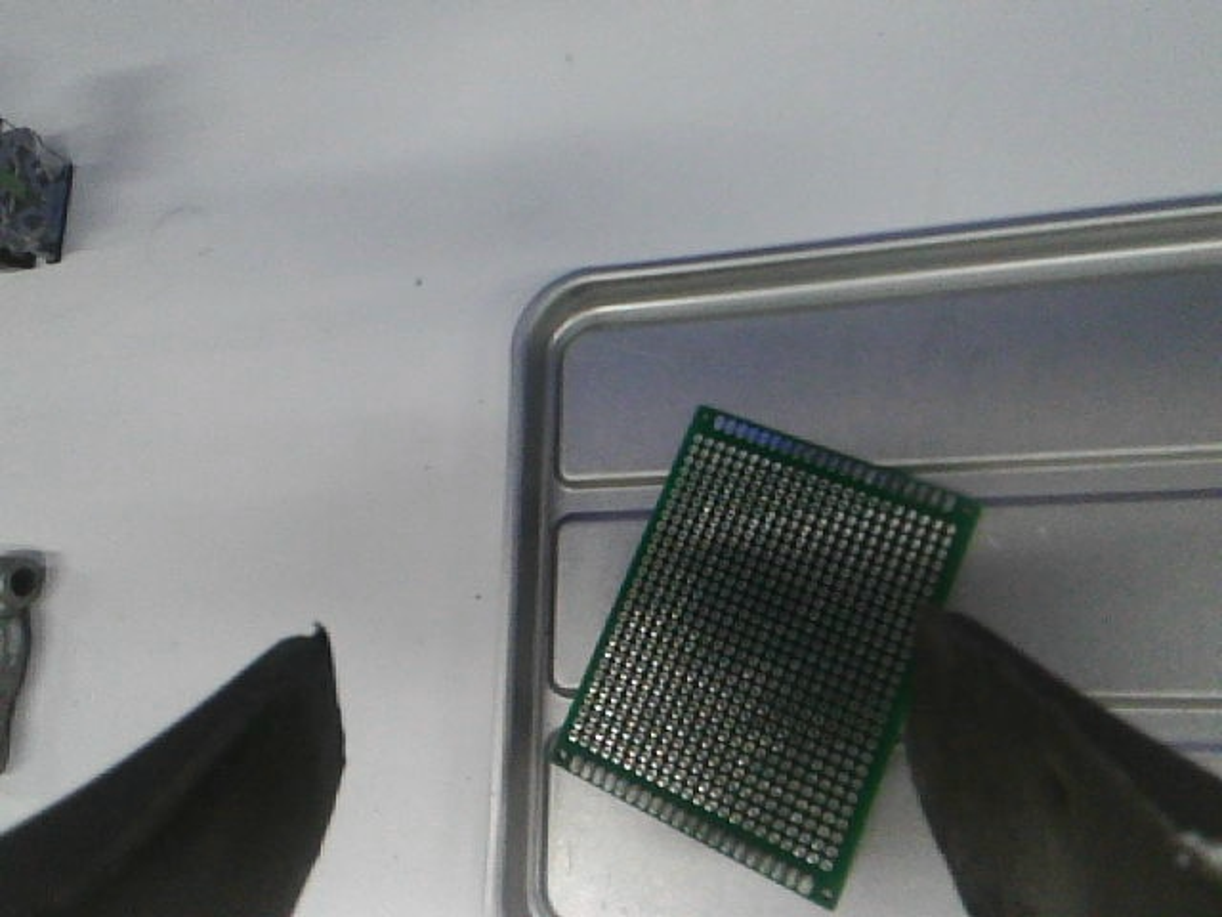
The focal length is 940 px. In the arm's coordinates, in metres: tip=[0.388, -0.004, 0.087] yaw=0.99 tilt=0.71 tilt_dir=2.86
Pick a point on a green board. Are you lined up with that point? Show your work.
Green board: at (739, 705)
Where the gripper would land, going straight down: (725, 713)
Offset right in the picture ~ 0.003 m
Offset up in the picture ~ 0.002 m
Picture right, in the arm's axes = (cos(yaw), sin(yaw)) = (cos(0.99), sin(0.99)) = (0.549, 0.836)
Picture up, in the arm's axes = (-sin(yaw), cos(yaw)) = (-0.836, 0.549)
Move = offset right * picture right + offset up * picture up = 0.003 * (0.549, 0.836) + 0.002 * (-0.836, 0.549) = (0.000, 0.004) m
Goal = tip + move = (0.388, -0.004) + (0.000, 0.004) = (0.388, 0.000) m
Length of the move = sqrt(0.000**2 + 0.004**2) = 0.004 m
Lined up (within 0.02 m)? 0.004 < 0.02, so yes
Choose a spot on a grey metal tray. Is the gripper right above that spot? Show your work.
Grey metal tray: at (1028, 363)
Where the gripper would land, going straight down: (725, 713)
Offset right in the picture ~ 0.065 m
Offset up in the picture ~ 0.067 m
Picture right, in the arm's axes = (cos(yaw), sin(yaw)) = (cos(0.99), sin(0.99)) = (0.549, 0.836)
Picture up, in the arm's axes = (-sin(yaw), cos(yaw)) = (-0.836, 0.549)
Move = offset right * picture right + offset up * picture up = 0.065 * (0.549, 0.836) + 0.067 * (-0.836, 0.549) = (-0.020, 0.091) m
Goal = tip + move = (0.388, -0.004) + (-0.020, 0.091) = (0.368, 0.087) m
Length of the move = sqrt((-0.020)**2 + 0.091**2) = 0.093 m
Lined up (within 0.02 m)? 0.093 >= 0.02, so no
